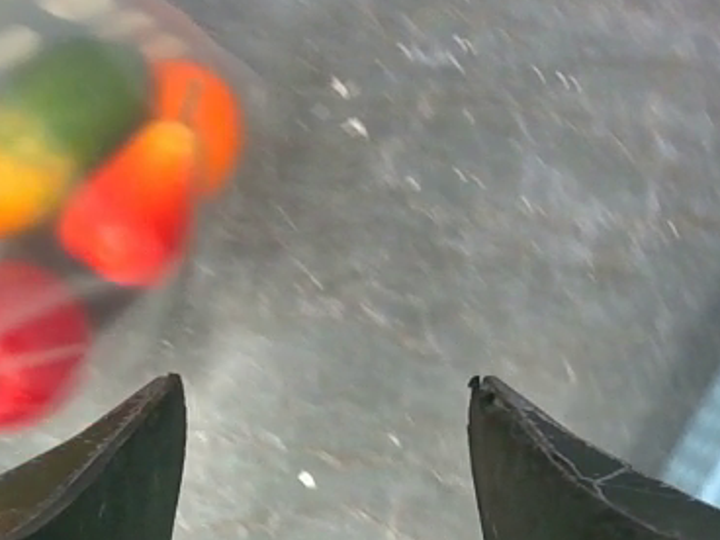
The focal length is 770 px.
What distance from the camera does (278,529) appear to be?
429 millimetres

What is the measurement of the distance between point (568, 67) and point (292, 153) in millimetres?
162

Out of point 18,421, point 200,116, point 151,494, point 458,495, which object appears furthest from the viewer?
point 458,495

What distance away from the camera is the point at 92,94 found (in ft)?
1.165

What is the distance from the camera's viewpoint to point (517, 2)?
43.7 centimetres

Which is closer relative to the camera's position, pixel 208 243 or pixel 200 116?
pixel 200 116

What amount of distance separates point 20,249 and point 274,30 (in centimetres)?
19.5

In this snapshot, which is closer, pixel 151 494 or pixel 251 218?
pixel 151 494

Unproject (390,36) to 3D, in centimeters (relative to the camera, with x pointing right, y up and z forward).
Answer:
(1.7, 13.3, 44.2)

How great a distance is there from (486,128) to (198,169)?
163mm

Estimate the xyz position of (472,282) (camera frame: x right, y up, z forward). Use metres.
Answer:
(0.062, -0.007, 0.429)

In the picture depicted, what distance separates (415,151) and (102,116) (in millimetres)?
172

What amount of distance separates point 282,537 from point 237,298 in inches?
5.47

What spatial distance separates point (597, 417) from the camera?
0.419m

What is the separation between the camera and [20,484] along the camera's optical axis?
0.089 meters

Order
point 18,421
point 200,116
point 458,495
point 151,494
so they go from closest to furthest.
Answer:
point 151,494, point 18,421, point 200,116, point 458,495

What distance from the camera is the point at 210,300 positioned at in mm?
441

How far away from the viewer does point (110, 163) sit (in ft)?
1.146

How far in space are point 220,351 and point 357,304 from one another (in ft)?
0.275

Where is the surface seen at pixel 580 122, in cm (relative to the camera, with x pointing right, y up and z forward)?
(12.2, 8.2, 43.0)

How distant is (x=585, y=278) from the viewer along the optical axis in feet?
1.393

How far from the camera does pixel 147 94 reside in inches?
14.67

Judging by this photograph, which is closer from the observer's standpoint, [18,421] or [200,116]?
[18,421]
